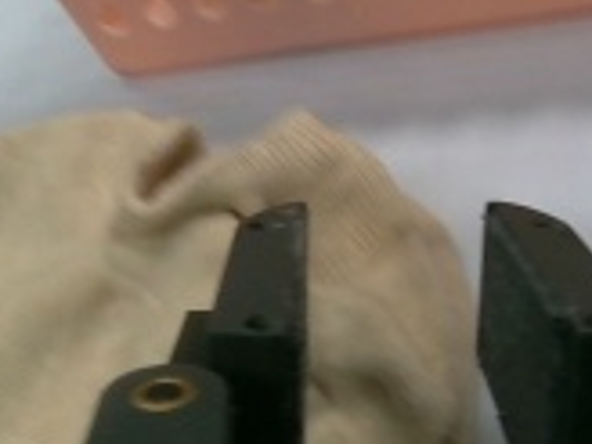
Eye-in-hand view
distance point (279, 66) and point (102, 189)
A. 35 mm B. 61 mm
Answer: B.
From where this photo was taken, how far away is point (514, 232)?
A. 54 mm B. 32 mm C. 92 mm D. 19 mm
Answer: C.
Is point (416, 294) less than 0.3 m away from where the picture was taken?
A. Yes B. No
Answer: A.
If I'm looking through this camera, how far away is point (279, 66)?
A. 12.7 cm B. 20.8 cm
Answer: B.
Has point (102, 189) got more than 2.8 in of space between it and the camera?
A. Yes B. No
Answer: A.
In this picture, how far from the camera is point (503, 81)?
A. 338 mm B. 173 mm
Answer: B.
